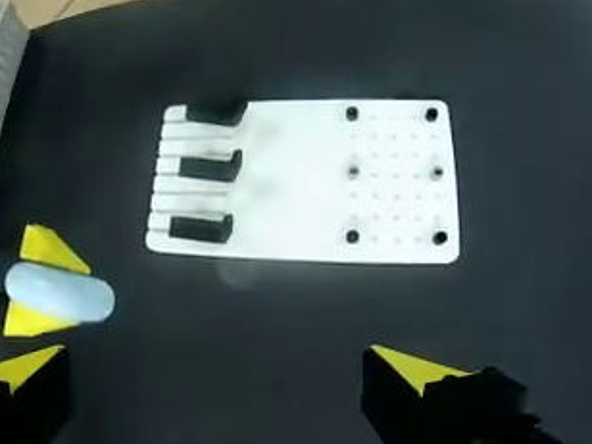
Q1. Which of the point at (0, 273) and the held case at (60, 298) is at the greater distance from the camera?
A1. The point at (0, 273)

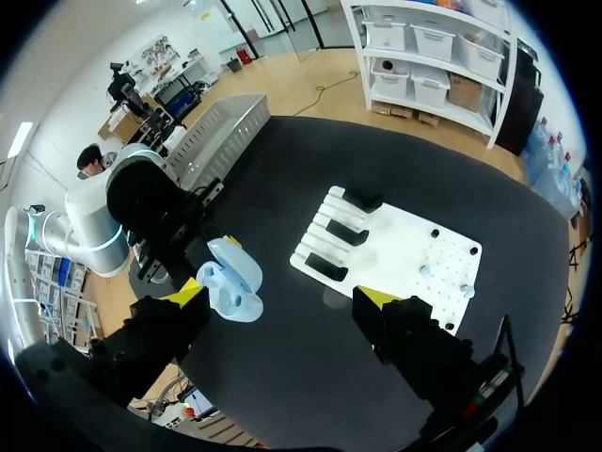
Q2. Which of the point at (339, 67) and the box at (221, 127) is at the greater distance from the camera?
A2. The point at (339, 67)

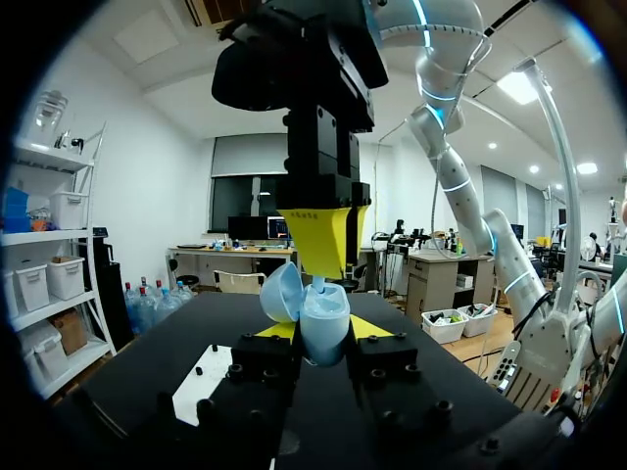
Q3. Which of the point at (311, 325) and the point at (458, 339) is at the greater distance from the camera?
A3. The point at (458, 339)

